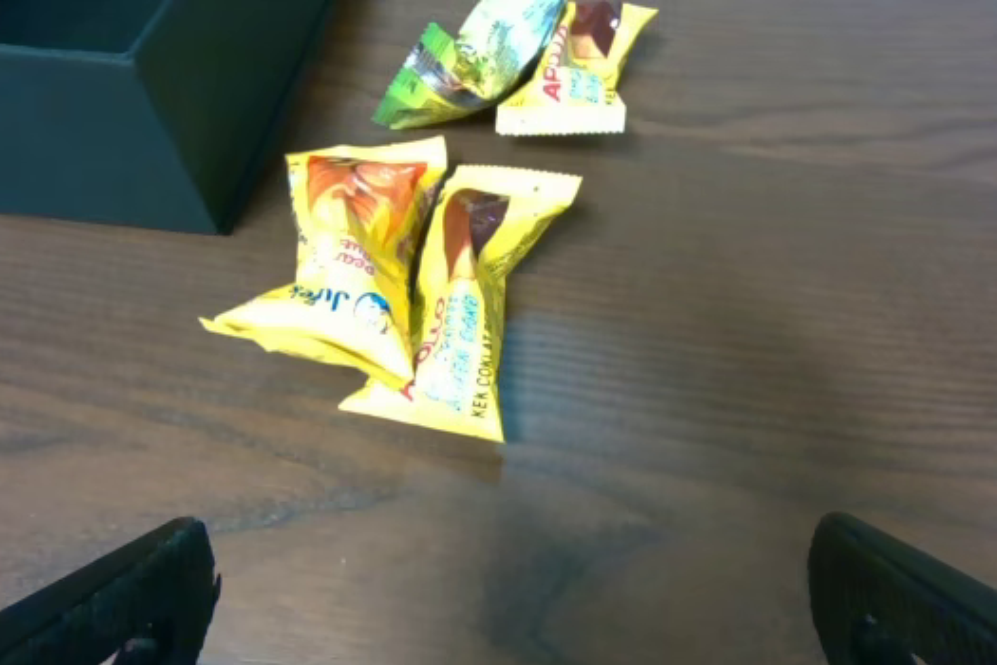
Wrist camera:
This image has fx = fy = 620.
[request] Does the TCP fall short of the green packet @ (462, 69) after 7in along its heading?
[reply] yes
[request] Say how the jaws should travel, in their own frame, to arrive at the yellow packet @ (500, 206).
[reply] left by 0.1in, up by 0.9in and forward by 5.8in
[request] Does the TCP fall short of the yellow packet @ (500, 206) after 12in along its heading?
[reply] no
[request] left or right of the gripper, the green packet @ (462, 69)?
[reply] left
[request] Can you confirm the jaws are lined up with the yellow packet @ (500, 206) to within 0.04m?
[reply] yes
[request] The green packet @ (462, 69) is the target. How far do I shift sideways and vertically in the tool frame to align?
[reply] left by 0.7in and up by 2.6in
